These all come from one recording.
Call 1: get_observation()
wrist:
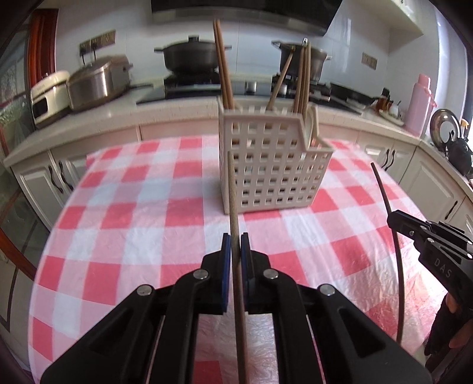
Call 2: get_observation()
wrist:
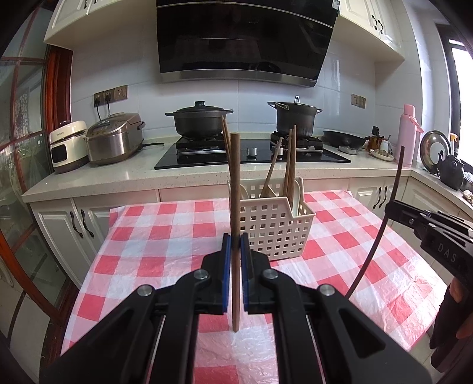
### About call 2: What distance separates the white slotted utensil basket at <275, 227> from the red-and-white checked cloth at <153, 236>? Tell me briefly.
I'd say 294 mm.

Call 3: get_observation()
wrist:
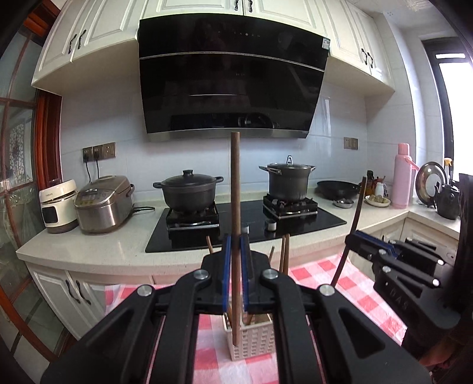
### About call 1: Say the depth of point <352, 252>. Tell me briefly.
Point <352, 252> sits about 214 mm away.

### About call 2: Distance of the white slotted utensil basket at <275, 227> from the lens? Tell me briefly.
Looks like 301 mm.

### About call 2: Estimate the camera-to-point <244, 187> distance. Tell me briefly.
It's roughly 340 mm from the lens.

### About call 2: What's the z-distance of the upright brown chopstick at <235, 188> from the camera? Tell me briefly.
That's 120 mm.

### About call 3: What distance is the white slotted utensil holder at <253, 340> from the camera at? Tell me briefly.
Looks like 243 mm.

